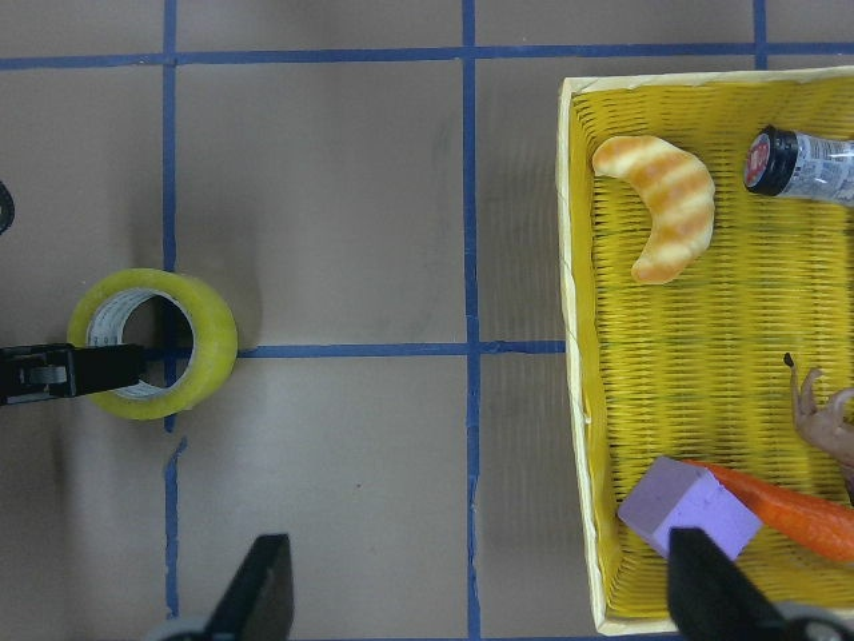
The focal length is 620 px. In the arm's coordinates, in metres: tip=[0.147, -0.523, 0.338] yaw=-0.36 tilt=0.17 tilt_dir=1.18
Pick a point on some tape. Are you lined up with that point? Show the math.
Tape: at (99, 317)
Where the gripper would land: (448, 421)
Offset right in the image ≈ -0.256 m
Offset up in the image ≈ 0.086 m
Image right, in the arm's axes = (cos(yaw), sin(yaw)) = (cos(-0.36), sin(-0.36)) = (0.936, -0.352)
Image up, in the arm's axes = (-sin(yaw), cos(yaw)) = (0.352, 0.936)
Move = offset right × image right + offset up × image up = -0.256 × (0.936, -0.352) + 0.086 × (0.352, 0.936) = (-0.209, 0.171) m
Target = tip + move = (0.147, -0.523) + (-0.209, 0.171) = (-0.062, -0.352) m
Distance to move = √((-0.209)² + 0.171²) = 0.270 m
Lined up (within 0.02 m)? 0.270 ≥ 0.02, so no
